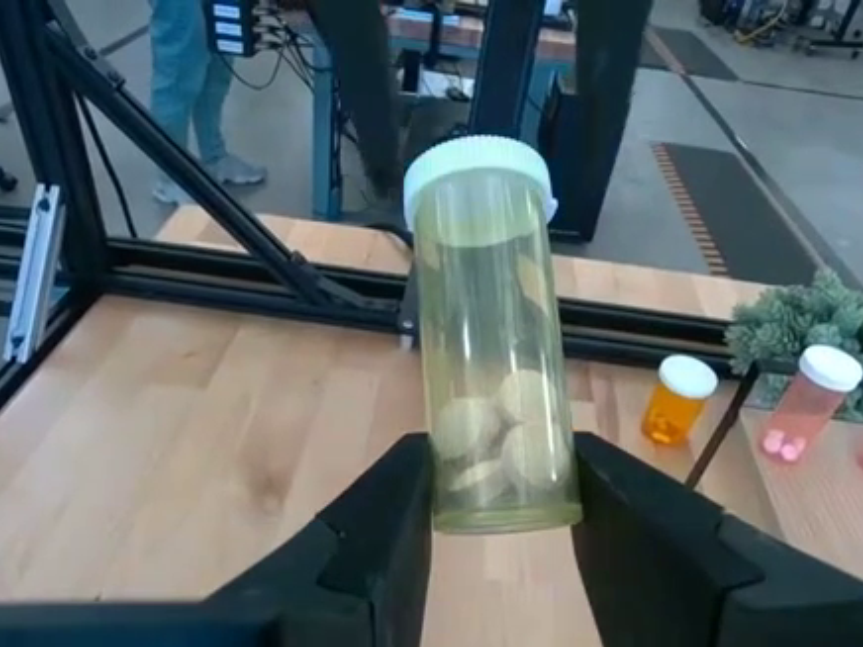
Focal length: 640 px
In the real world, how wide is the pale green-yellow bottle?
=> Roughly 23 millimetres.
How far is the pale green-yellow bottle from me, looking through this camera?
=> Roughly 100 millimetres.
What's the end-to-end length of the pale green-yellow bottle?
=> Roughly 65 millimetres.
